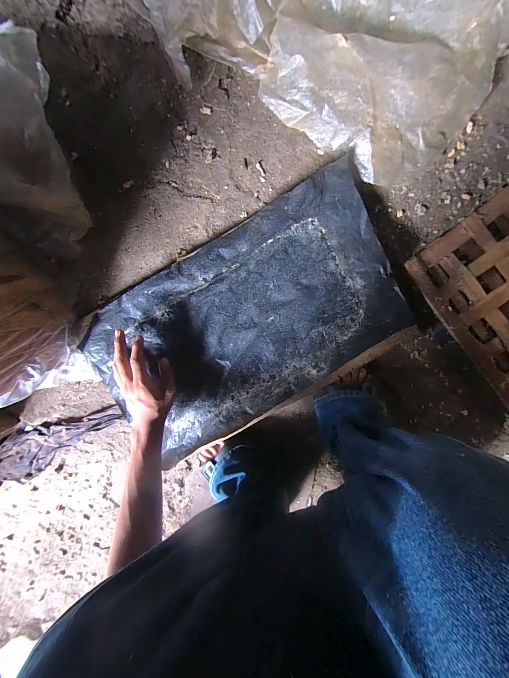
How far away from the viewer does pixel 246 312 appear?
45.8 cm

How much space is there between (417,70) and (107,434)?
842 millimetres

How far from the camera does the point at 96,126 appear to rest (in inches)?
15.80

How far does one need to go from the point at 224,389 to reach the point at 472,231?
53.6 centimetres

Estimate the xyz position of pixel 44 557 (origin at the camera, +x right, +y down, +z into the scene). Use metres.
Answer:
(-0.486, 0.507, 0.567)

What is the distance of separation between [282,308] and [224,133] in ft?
1.044

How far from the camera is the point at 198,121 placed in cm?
41.7

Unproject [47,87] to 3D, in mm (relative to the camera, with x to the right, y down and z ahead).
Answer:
(-313, -381, 370)

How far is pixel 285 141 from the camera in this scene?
42.3cm

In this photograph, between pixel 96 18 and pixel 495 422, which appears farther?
pixel 495 422

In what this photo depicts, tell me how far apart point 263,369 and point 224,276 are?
0.619ft

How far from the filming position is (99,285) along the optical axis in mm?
449

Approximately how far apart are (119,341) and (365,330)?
43.8 cm

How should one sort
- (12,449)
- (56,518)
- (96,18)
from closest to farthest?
1. (96,18)
2. (12,449)
3. (56,518)

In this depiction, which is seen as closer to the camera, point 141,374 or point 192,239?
point 141,374

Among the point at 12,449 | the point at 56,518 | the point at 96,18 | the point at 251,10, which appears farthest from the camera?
the point at 56,518

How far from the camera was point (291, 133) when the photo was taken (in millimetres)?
419

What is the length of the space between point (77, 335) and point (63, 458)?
0.294 metres

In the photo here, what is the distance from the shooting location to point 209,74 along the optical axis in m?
0.404

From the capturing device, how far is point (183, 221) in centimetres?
44.2

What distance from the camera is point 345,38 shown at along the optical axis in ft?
1.153

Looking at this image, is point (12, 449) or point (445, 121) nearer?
point (445, 121)

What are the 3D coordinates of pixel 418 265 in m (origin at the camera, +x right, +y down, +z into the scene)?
(0.299, -0.135, 0.446)
